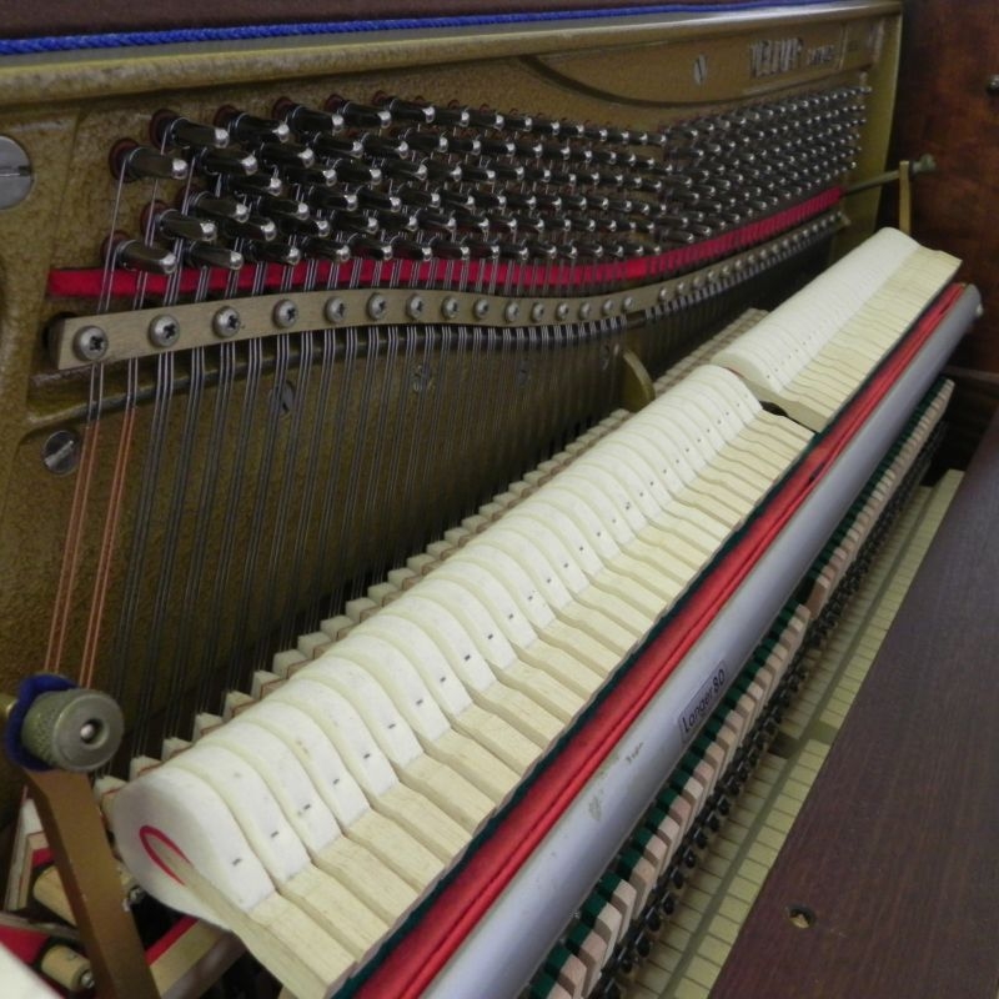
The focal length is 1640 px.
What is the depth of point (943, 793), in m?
0.666
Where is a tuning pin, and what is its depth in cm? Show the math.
Position in the image: (145, 162)
Endpoints: (111, 156), (187, 171)
Size in the image = √((187 - 111)² + (171 - 156)²) = 77 px
Physical size ≈ 2.4 cm
Distance from the camera = focal length · physical size / size in the image = 1640 · 2.4 / 77 = 51.1 cm
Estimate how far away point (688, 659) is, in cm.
64.8
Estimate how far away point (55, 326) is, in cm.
50.7
